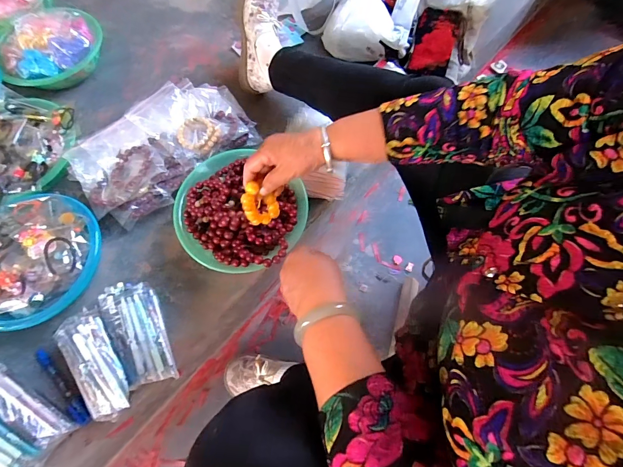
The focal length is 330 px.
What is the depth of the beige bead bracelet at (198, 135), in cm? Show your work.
Edge pixels: (176, 135), (221, 135)
Actual size ~ 9.2 cm
Size in the image = 221 - 176 = 45 px
Distance from the camera = focal length * actual size / size in the image = 330 * 9.2 / 45 = 67.5 cm
